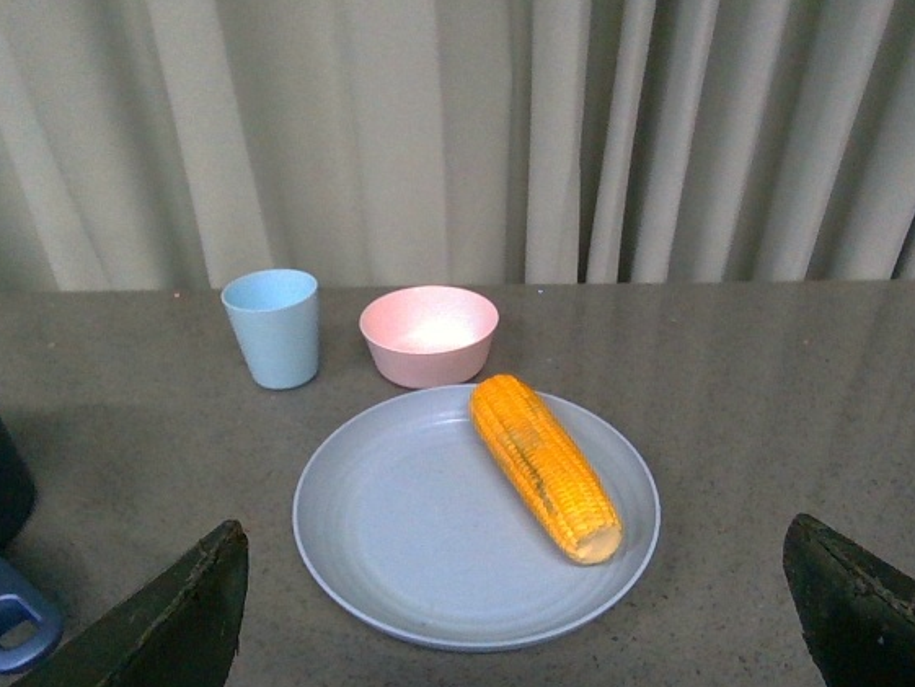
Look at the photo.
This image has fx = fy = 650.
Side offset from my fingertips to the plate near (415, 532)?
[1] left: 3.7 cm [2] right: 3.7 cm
[1]

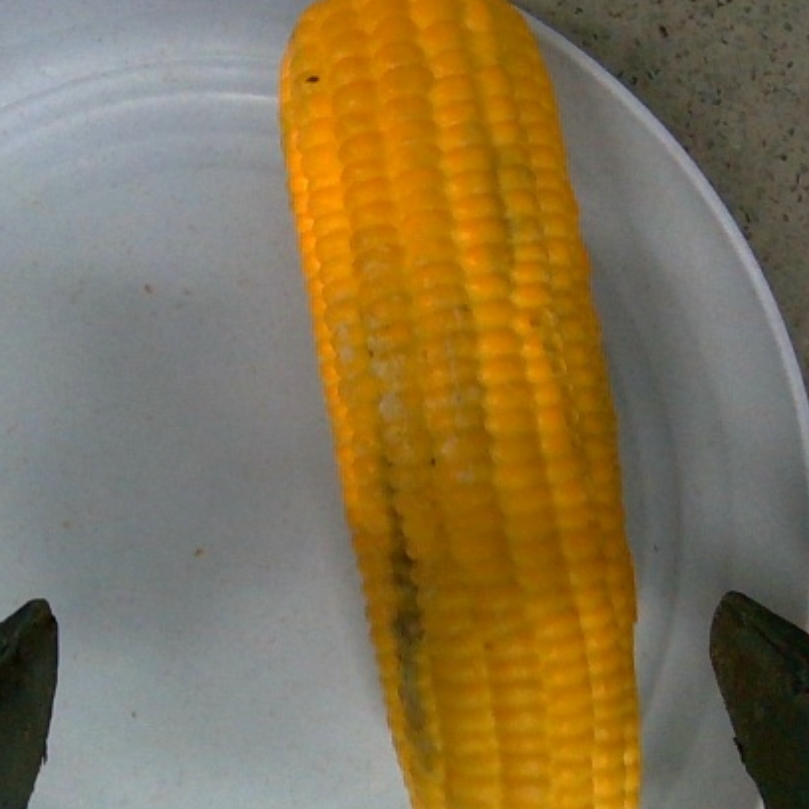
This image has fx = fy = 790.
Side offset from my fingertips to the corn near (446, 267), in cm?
Right: 1.2 cm.

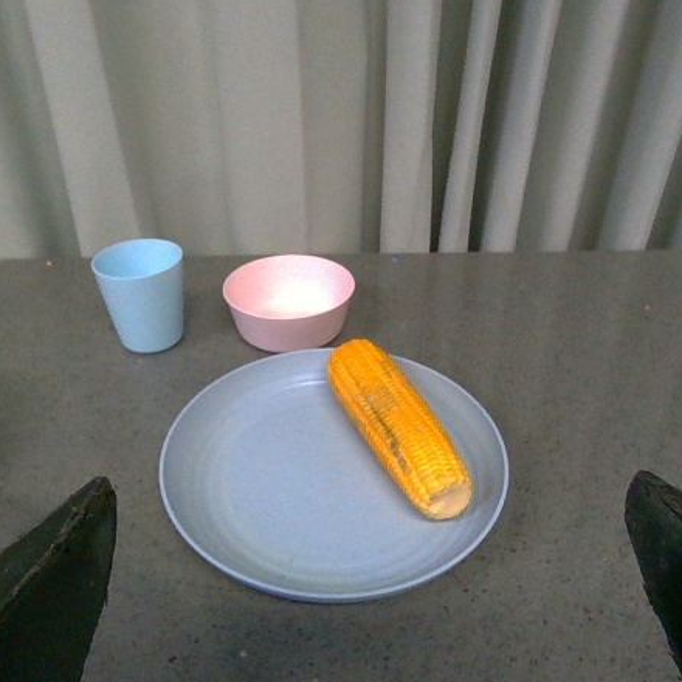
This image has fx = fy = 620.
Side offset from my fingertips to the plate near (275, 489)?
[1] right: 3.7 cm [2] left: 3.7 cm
[2]

